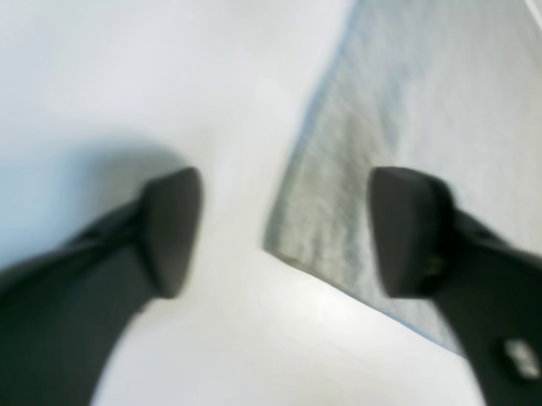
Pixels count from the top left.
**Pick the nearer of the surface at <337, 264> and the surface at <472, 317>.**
The surface at <472, 317>

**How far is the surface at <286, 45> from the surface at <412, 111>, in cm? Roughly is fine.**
Approx. 11 cm

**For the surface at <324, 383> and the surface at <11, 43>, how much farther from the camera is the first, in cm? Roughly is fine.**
Approx. 4 cm

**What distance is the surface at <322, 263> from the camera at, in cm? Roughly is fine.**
Approx. 17 cm

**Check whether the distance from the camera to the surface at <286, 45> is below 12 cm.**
No

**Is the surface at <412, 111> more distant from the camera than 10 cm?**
Yes

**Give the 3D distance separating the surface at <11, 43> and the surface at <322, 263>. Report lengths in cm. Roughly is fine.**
Approx. 16 cm

